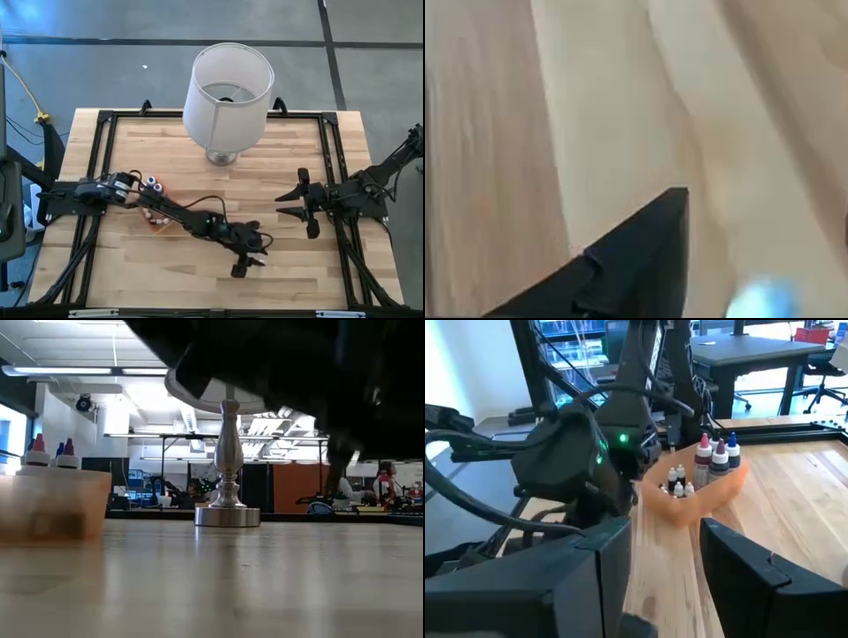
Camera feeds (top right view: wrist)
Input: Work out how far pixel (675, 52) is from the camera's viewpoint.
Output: roughly 23.9 centimetres
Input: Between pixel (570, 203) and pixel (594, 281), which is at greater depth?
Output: pixel (570, 203)
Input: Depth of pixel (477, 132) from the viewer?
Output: roughly 20.6 centimetres
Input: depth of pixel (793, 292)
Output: roughly 17.1 centimetres
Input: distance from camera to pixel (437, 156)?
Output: roughly 19.8 centimetres
